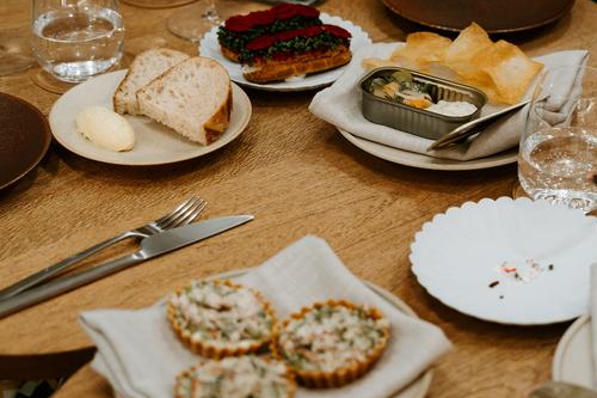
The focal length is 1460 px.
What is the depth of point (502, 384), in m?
0.996
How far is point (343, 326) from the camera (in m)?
0.970
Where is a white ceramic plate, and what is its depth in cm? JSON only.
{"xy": [519, 245], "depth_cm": 109.6}
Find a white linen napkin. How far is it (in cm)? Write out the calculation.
Position in the image: (484, 145)
Endpoints: (309, 109), (577, 97)
Span in the image = sqrt((577 - 309)^2 + (109 - 97)^2) = 268 px
Real span ≈ 22.4 cm
Depth = focal length * real span / span in the image = 1460 * 22.4 / 268 = 122.0 cm
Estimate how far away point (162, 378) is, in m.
0.946
